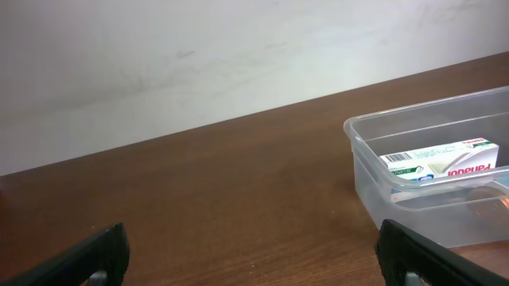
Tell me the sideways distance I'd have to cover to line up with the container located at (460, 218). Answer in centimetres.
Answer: That's 17.8 centimetres to the right.
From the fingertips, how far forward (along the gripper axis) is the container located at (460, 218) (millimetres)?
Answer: The container located at (460, 218): 101 millimetres.
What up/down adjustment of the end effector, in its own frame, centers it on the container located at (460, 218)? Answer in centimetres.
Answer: The gripper should go 8.4 centimetres down.
